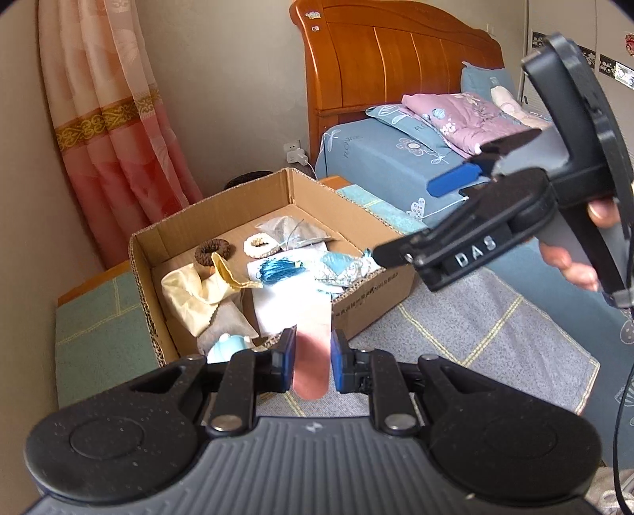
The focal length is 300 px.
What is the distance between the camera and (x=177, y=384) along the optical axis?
0.073 m

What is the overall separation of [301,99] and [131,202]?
90.3 centimetres

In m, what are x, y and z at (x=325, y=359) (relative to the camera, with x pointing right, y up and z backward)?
(0.006, -0.049, -0.152)

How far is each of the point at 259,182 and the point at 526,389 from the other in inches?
16.98

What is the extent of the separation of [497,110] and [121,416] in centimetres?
147.1

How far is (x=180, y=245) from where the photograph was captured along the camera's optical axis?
0.384 metres

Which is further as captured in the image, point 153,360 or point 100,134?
point 100,134

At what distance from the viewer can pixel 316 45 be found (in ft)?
3.052

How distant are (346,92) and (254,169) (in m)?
0.539

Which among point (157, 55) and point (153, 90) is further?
point (157, 55)

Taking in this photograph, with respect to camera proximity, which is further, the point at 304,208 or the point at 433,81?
the point at 433,81

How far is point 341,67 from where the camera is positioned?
1.014 m

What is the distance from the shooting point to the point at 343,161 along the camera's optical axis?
3.558 feet

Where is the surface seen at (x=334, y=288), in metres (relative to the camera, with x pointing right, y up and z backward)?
(0.022, -0.023, -0.301)

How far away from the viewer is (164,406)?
6.1cm

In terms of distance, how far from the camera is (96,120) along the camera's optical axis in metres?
0.510

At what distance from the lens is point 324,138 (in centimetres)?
114.3
